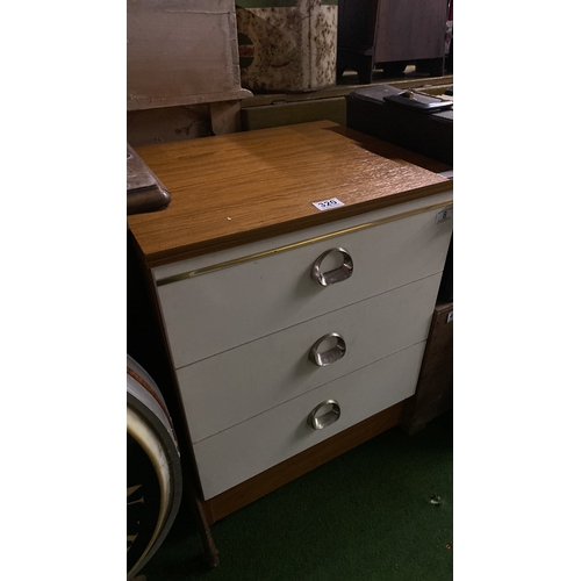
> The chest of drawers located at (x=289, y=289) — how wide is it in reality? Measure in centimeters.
~50.6 centimetres
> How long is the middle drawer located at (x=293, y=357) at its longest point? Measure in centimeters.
~48.5 centimetres
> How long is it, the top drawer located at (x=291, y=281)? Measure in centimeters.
~48.3 centimetres
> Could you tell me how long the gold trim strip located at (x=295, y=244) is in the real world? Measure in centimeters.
~44.6 centimetres
